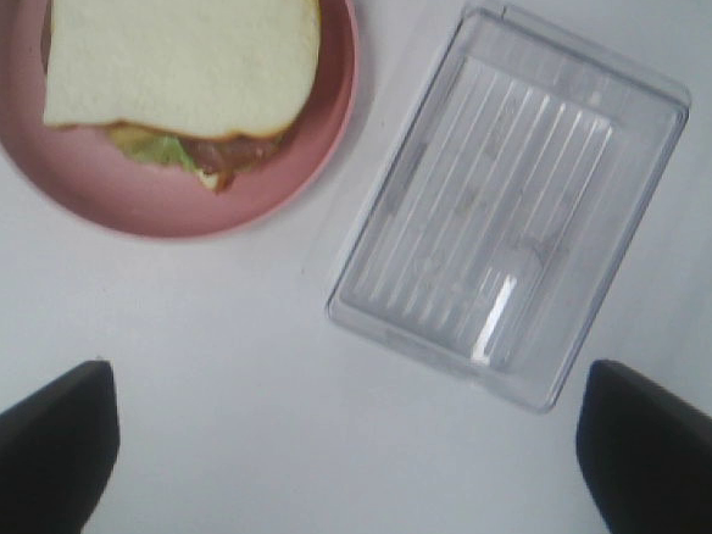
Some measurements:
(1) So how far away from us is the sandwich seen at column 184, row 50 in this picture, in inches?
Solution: 11.7 in
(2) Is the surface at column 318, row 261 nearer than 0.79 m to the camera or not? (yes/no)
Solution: yes
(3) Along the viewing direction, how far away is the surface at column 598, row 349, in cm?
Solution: 38.0 cm
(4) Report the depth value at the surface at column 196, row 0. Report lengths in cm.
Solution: 29.4 cm
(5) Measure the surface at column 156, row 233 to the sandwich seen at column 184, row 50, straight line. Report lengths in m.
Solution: 0.100 m
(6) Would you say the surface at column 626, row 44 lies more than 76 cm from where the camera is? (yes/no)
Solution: no
